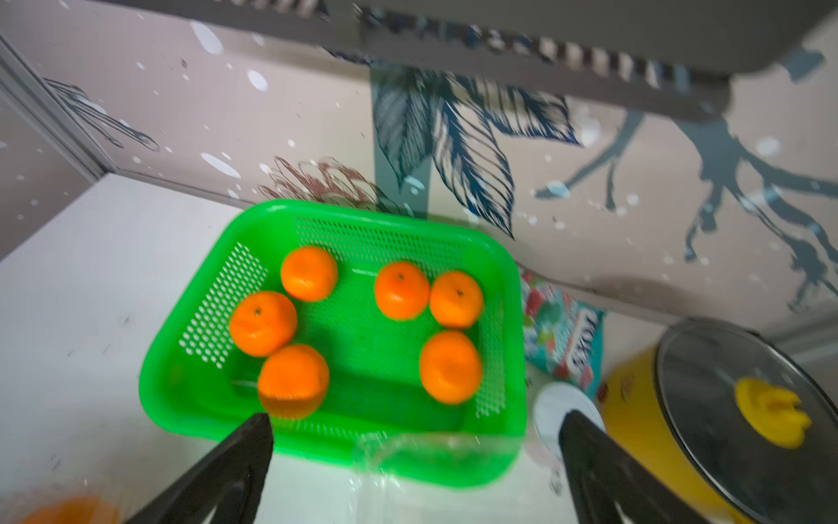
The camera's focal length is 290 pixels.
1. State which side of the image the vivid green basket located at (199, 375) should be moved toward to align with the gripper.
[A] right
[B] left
[A]
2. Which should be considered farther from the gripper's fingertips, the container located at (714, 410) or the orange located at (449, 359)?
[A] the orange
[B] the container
[B]
